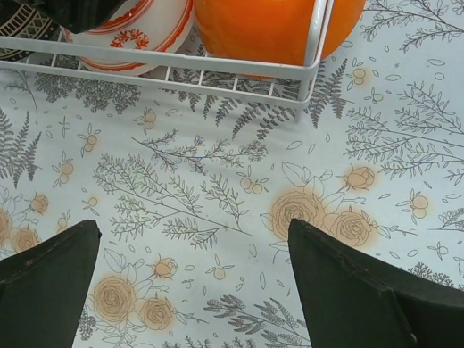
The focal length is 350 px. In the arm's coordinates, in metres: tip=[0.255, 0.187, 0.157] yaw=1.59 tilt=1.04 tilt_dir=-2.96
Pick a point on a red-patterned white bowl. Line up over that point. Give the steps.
Red-patterned white bowl: at (154, 22)
Going straight down, the gripper lands at: (240, 232)
Gap right in the picture ~ -0.045 m
Gap up in the picture ~ 0.143 m
Picture right, in the arm's axes = (cos(yaw), sin(yaw)) = (cos(1.59), sin(1.59)) = (-0.019, 1.000)
Picture up, in the arm's axes = (-sin(yaw), cos(yaw)) = (-1.000, -0.019)
Move = gap right * picture right + gap up * picture up = -0.045 * (-0.019, 1.000) + 0.143 * (-1.000, -0.019) = (-0.142, -0.048) m
Target = tip + move = (0.255, 0.187) + (-0.142, -0.048) = (0.113, 0.139) m
Length of the move = sqrt((-0.142)**2 + (-0.048)**2) = 0.150 m
Lined up before moving (within 0.02 m)? 0.150 >= 0.02, so no
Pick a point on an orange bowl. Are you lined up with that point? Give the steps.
Orange bowl: at (253, 9)
Going straight down, the gripper lands at: (240, 232)
Gap right in the picture ~ 0.024 m
Gap up in the picture ~ 0.127 m
Picture right, in the arm's axes = (cos(yaw), sin(yaw)) = (cos(1.59), sin(1.59)) = (-0.019, 1.000)
Picture up, in the arm's axes = (-sin(yaw), cos(yaw)) = (-1.000, -0.019)
Move = gap right * picture right + gap up * picture up = 0.024 * (-0.019, 1.000) + 0.127 * (-1.000, -0.019) = (-0.127, 0.022) m
Target = tip + move = (0.255, 0.187) + (-0.127, 0.022) = (0.128, 0.209) m
Length of the move = sqrt((-0.127)**2 + 0.022**2) = 0.129 m
Lined up (within 0.02 m)? 0.129 >= 0.02, so no
